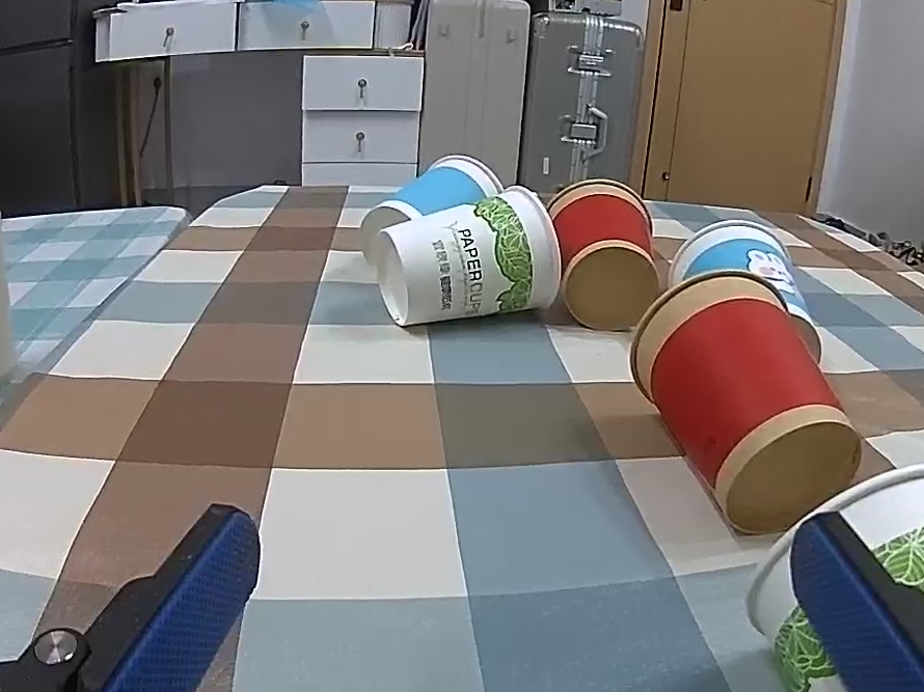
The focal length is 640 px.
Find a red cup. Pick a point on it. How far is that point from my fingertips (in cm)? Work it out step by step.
Where the fingertips would meet: pixel (526, 501), depth ≈ 13.1 cm
Red cup: pixel (722, 361), depth ≈ 26.4 cm
Ahead = object depth − fingertip depth = 26.4 − 13.1 = 13.3 cm
Right of the fingertips ≈ 8.3 cm
Down from the fingertips ≈ -2.3 cm
Straight-line distance = √(ahead² + right² + down²) = √(13.3² + 8.3² + (-2.3)²) = 15.8 cm
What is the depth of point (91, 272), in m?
0.681
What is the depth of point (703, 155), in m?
3.560
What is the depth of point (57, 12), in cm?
185.9
